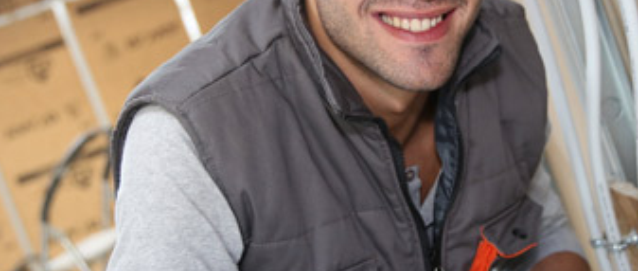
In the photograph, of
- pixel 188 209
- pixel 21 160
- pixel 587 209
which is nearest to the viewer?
pixel 188 209

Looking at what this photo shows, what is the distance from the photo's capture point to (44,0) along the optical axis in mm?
5472

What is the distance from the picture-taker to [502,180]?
1.41m

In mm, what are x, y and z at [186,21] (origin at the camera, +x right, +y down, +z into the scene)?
(-674, -583, 5424)

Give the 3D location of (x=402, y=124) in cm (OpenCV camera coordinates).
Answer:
(11, -2, 142)

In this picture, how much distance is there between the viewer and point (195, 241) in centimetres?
114

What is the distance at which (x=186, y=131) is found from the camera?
1162mm

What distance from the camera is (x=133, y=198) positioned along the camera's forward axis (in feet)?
3.76

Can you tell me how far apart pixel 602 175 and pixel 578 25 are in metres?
0.24

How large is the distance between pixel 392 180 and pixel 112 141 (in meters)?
0.34

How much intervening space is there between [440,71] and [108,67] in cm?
443

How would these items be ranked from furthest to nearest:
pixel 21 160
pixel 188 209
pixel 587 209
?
pixel 21 160 > pixel 587 209 > pixel 188 209

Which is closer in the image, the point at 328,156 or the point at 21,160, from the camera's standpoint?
the point at 328,156

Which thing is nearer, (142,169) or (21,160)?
(142,169)

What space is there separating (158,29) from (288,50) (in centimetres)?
423

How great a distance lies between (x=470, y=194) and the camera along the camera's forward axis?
1.37m

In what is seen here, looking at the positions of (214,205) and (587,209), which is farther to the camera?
(587,209)

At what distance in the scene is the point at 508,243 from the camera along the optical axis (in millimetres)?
1448

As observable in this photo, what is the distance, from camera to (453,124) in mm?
1371

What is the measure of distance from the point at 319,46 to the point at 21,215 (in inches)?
183

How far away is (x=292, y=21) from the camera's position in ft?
4.28

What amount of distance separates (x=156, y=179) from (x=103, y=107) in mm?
4485

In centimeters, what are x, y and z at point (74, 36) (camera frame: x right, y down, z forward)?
(-124, -51, 549)
